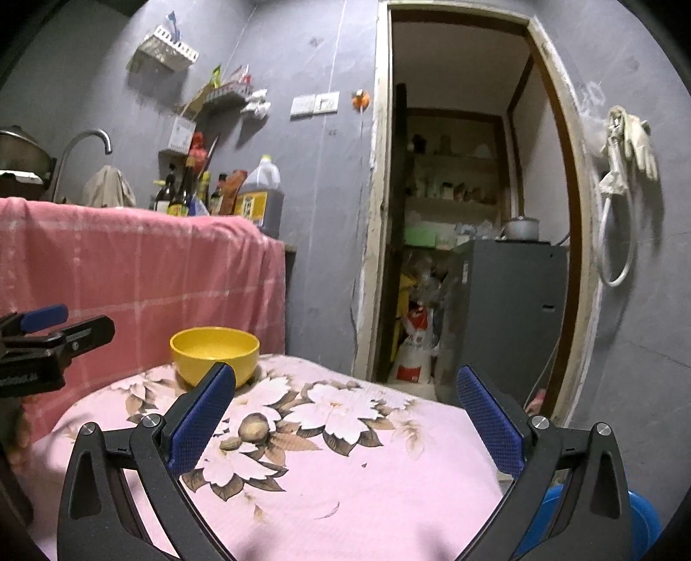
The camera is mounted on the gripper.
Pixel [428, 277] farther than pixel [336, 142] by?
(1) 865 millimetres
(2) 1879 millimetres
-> (1)
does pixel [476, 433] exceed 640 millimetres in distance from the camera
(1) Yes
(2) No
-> (2)
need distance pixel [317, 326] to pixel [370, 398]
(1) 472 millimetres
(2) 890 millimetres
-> (1)
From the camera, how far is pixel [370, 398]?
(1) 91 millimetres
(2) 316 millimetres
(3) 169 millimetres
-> (2)
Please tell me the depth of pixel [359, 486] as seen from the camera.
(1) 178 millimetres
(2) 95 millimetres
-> (1)
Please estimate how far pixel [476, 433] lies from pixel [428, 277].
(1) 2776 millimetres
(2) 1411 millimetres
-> (2)
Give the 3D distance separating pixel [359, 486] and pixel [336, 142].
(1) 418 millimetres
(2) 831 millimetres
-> (2)
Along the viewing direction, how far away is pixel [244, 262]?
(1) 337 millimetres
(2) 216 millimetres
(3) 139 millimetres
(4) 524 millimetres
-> (4)
